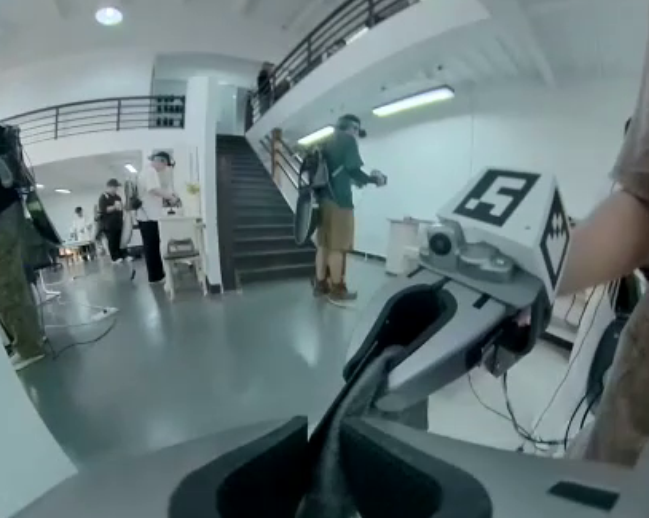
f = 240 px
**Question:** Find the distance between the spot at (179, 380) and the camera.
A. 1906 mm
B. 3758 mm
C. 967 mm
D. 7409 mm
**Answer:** C. 967 mm

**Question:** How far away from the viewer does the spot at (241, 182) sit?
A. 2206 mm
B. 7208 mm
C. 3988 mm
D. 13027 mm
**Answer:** C. 3988 mm

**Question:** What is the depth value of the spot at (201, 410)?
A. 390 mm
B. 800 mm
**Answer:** B. 800 mm

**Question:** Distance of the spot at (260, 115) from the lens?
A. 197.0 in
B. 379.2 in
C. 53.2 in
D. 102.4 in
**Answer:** A. 197.0 in

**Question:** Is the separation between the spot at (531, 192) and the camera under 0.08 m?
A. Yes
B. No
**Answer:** B. No

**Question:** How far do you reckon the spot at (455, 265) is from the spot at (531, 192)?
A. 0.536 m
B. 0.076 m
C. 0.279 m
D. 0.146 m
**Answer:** B. 0.076 m

